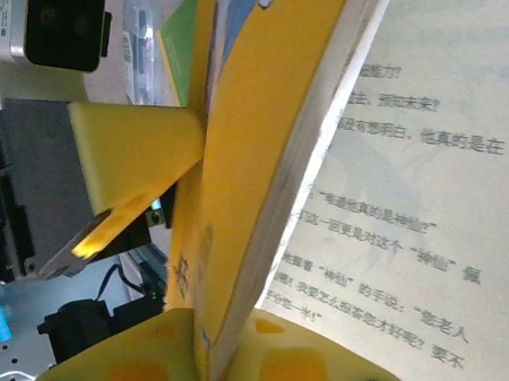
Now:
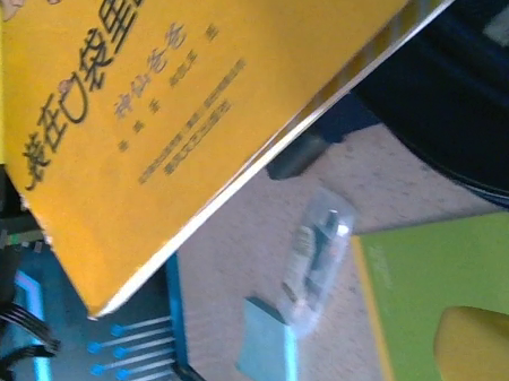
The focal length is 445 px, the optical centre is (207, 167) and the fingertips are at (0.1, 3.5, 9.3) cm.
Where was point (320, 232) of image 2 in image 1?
[135, 35]
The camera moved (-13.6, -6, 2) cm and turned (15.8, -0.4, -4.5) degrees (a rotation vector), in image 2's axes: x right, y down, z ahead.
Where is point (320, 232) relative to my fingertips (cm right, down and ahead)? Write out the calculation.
In image 1: (135, 35)
Lens distortion: small
With the camera's turn undone = (135, 35) rotated by (-15.8, 0.4, 4.5) degrees = (147, 157)
Parallax in x = 147 − 320 = -173 px
Pixels from centre = 147 − 207 = -60 px
Depth = (focal length × move right − pixels from centre × move ahead) ÷ parallax = (445 × (-13.6) − (-60) × 2) ÷ (-173) = (-6052 − (-120)) ÷ (-173) = -5932 ÷ (-173) = 34.3 cm
Right of the camera = (x − centre x) × depth ÷ focal length = (320 − 207) × 34.3 ÷ 445 = 8.7 cm
Down from the camera = (y − centre y) × depth ÷ focal length = (232 − 167) × 34.3 ÷ 445 = 5.0 cm
Offset = (right, down, depth) − fingertips = (8.7, 5.0, 34.3) − (0.1, 3.5, 9.3) = (8.6, 1.5, 25.0) cm
If I closed now, would that point be between the fingertips? no
